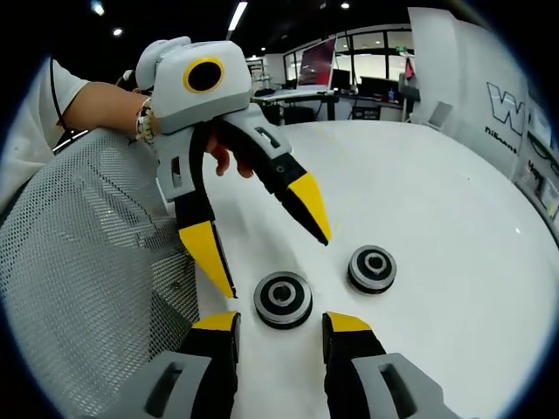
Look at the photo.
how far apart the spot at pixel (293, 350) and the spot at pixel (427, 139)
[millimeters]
About 785 mm
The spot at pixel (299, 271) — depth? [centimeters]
About 16.0 cm
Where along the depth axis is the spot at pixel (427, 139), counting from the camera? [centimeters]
About 48.8 cm
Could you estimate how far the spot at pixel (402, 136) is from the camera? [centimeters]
About 47.2 cm
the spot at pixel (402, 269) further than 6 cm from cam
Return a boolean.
True
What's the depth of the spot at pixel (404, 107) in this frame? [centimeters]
About 160.8 cm
